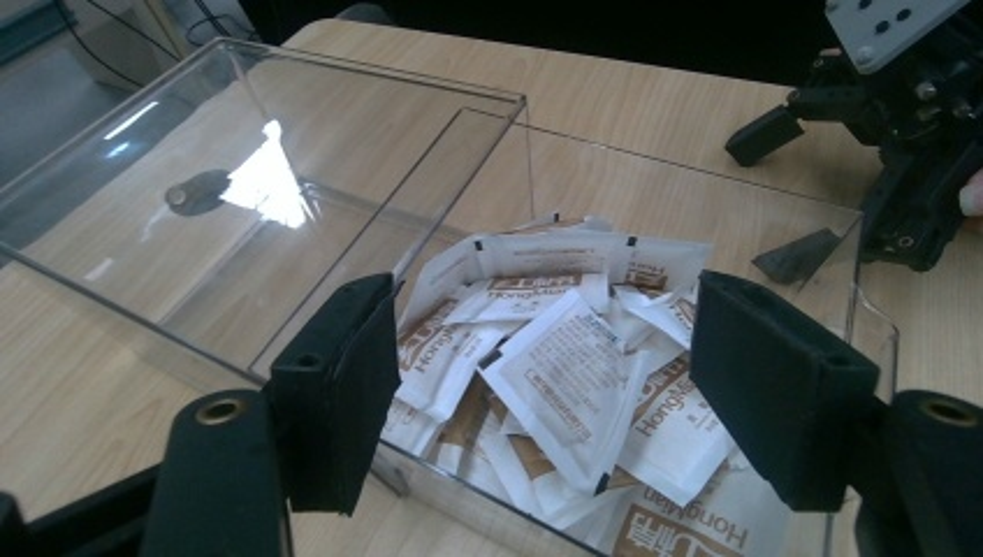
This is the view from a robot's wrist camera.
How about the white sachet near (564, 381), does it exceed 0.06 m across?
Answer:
No.
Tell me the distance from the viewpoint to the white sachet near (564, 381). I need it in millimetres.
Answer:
176
